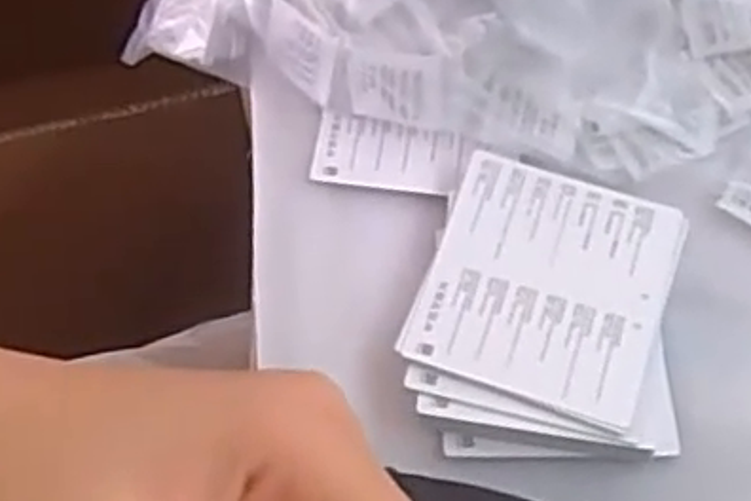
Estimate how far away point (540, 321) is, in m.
0.44
